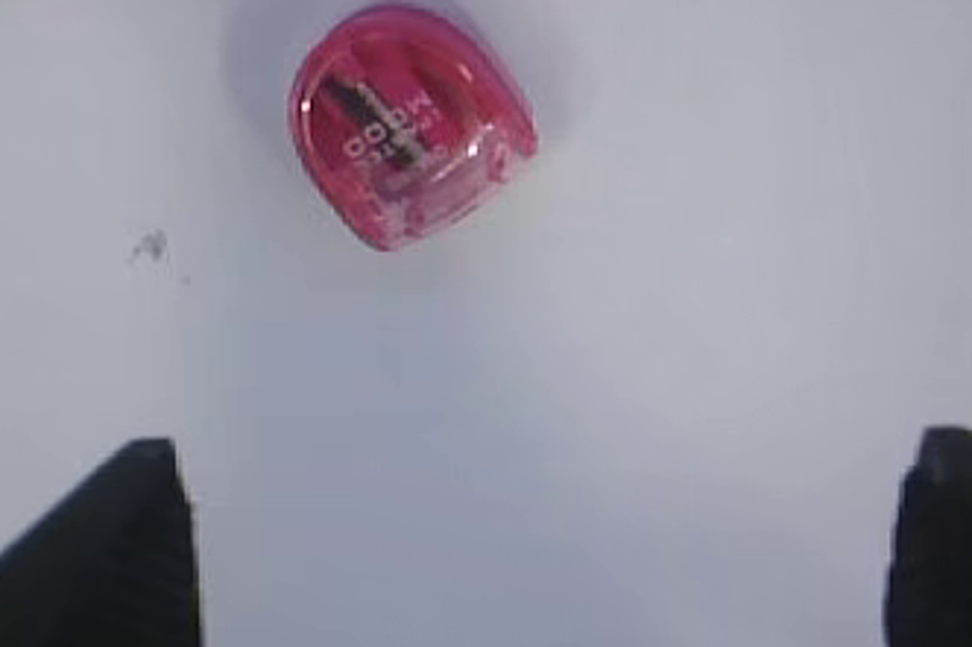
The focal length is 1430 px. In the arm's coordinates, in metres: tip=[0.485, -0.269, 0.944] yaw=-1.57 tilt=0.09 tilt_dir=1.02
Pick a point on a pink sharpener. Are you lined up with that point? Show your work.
Pink sharpener: pixel (411, 124)
Where the gripper would land: (579, 10)
Gap right in the image ≈ -0.028 m
Gap up in the image ≈ -0.016 m
Image right, in the arm's axes = (cos(yaw), sin(yaw)) = (cos(-1.57), sin(-1.57)) = (0.001, -1.000)
Image up, in the arm's axes = (-sin(yaw), cos(yaw)) = (1.000, 0.001)
Move = gap right × image right + gap up × image up = -0.028 × (0.001, -1.000) + (-0.016) × (1.000, 0.001) = (-0.016, 0.028) m
New position = tip + move = (0.485, -0.269) + (-0.016, 0.028) = (0.469, -0.241) m
Distance to move = √((-0.016)² + 0.028²) = 0.032 m
Lined up (within 0.02 m)? 0.032 ≥ 0.02, so no
